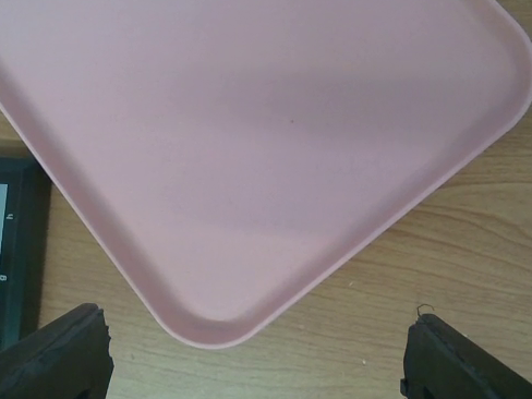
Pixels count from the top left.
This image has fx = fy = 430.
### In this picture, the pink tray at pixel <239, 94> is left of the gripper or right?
left

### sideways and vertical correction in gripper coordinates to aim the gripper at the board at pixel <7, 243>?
left: 13.2 centimeters and down: 5.1 centimeters

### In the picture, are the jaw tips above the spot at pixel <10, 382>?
yes

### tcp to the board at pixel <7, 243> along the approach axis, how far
around 11.0 centimeters

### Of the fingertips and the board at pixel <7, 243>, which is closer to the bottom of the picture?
the fingertips

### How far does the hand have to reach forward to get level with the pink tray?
around 14.9 centimeters

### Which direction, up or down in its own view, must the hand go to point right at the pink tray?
up

